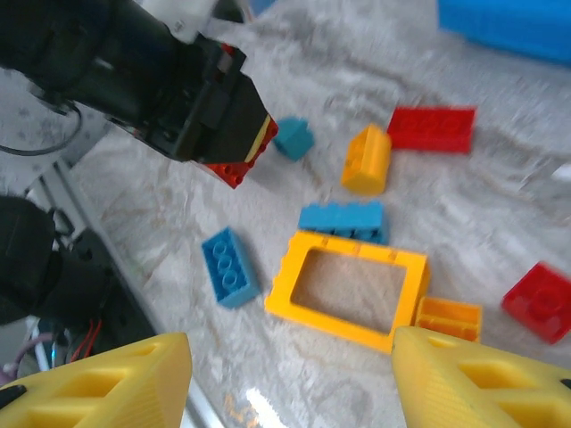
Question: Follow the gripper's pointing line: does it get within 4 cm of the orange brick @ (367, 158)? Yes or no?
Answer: no

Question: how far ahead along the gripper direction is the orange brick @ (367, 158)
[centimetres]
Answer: 19.3

